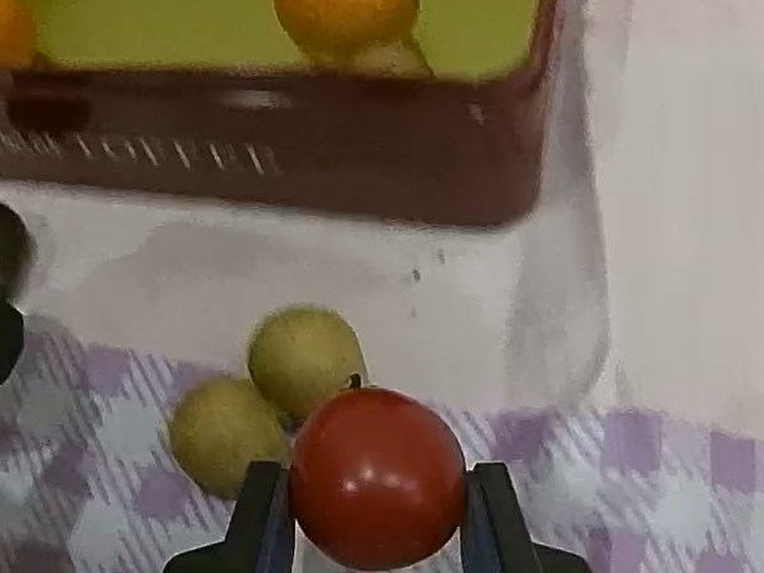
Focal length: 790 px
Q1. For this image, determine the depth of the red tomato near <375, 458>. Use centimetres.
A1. 11.2 centimeters.

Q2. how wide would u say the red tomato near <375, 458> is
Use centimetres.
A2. 2.6 centimeters.

